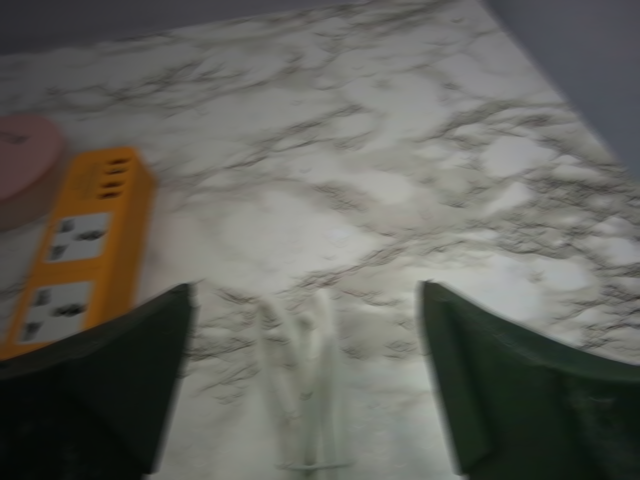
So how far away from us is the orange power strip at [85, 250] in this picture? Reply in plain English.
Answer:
From where the picture was taken, the orange power strip at [85, 250] is about 23.1 cm away.
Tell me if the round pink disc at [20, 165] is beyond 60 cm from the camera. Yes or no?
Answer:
No
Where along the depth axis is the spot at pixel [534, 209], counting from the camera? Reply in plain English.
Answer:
From where the picture was taken, the spot at pixel [534, 209] is about 26.7 cm away.
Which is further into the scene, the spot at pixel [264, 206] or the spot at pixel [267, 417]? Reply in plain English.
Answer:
Of the spot at pixel [264, 206] and the spot at pixel [267, 417], the more distant from the viewpoint is the spot at pixel [264, 206].
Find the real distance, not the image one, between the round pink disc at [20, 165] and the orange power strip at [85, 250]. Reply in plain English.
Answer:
Going straight from the round pink disc at [20, 165] to the orange power strip at [85, 250] covers 11.3 cm.
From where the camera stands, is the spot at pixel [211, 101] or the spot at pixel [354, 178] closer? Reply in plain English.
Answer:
Between the spot at pixel [211, 101] and the spot at pixel [354, 178], the one more in the foreground is the spot at pixel [354, 178].
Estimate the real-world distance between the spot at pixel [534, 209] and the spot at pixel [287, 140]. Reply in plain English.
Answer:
The real-world distance between the spot at pixel [534, 209] and the spot at pixel [287, 140] is approximately 19.2 cm.
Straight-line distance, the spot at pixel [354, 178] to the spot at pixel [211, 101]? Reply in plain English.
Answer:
The distance of the spot at pixel [354, 178] from the spot at pixel [211, 101] is about 16.3 cm.
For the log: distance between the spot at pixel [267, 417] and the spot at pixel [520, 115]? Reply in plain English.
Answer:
distance from the spot at pixel [267, 417] to the spot at pixel [520, 115] is roughly 29.9 cm
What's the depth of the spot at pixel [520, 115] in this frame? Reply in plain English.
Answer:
From the viewpoint of this photo, the spot at pixel [520, 115] is 32.1 cm away.
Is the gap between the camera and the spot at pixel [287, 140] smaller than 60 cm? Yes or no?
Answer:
Yes
